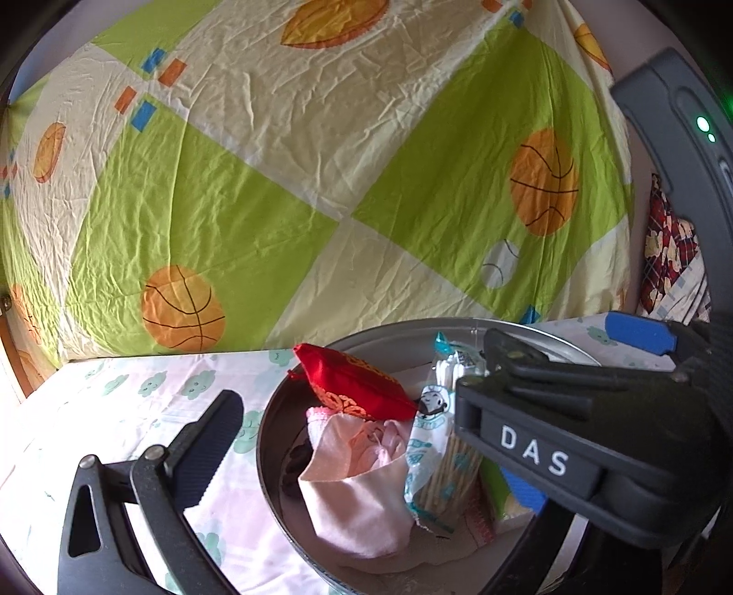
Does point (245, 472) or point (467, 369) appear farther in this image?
point (245, 472)

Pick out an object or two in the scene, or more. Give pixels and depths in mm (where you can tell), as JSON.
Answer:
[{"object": "pink cloth", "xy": [358, 494], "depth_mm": 103}, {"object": "pan", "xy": [288, 488]}]

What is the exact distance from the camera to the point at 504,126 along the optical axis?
0.280m

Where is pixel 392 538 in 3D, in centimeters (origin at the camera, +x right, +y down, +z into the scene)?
(1.5, 9.6, 9.0)

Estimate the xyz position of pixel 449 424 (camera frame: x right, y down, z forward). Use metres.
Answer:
(0.046, 0.057, 0.130)

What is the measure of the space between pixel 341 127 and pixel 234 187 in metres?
0.139

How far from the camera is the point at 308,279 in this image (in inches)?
13.85

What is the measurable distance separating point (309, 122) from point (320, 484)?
33.0cm

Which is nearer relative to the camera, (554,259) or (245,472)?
(245,472)

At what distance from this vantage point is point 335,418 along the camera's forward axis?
14.2 cm

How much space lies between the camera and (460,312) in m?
0.378

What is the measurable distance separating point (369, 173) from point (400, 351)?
0.202 metres

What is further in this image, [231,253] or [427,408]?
[231,253]

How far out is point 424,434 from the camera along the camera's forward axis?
0.132 meters

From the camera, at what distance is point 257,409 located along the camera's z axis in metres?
0.274

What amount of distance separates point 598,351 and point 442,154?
34.0 cm

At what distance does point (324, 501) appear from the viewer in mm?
99

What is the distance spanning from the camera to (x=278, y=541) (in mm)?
135
